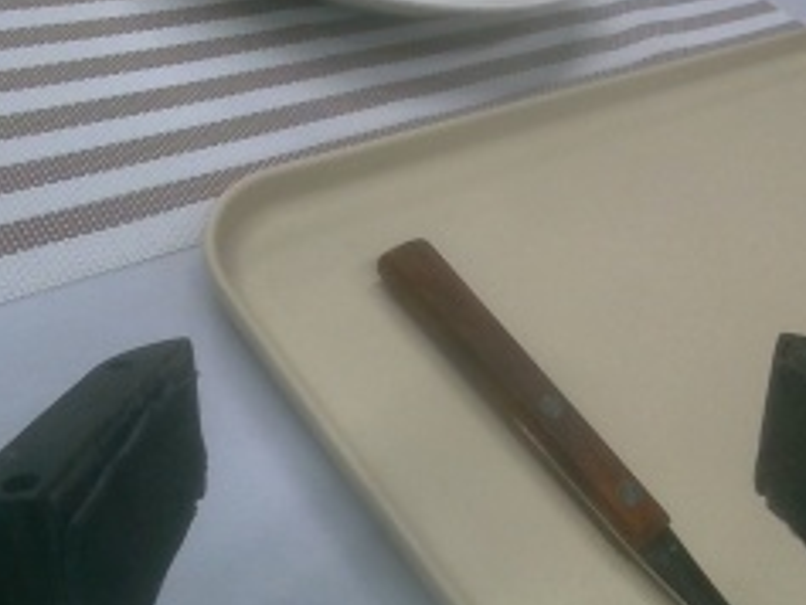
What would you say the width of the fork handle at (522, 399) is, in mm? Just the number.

14

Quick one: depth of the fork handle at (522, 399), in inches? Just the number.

7.3

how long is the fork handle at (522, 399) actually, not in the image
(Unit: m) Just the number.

0.099

